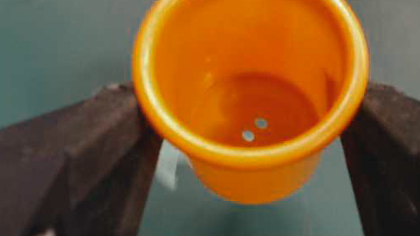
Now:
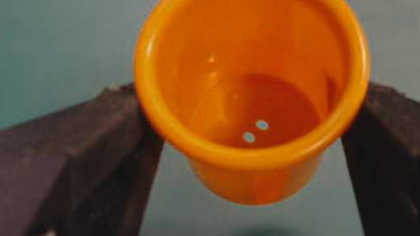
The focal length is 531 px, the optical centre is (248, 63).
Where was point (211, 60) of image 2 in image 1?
moved
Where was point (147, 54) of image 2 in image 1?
moved
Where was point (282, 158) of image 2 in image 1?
moved
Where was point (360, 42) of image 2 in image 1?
moved
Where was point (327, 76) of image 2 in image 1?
moved
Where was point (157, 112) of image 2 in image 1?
moved
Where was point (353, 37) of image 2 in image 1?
moved
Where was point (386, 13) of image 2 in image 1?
out of view
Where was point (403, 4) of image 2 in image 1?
out of view
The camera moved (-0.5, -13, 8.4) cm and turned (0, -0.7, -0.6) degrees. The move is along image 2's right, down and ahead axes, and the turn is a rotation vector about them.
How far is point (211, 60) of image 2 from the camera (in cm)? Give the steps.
Match in image 1: it moved, so can't triangulate
Estimated depth ≈ 15.3 cm
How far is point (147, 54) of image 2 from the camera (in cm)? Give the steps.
Match in image 1: it moved, so can't triangulate
Estimated depth ≈ 12.0 cm
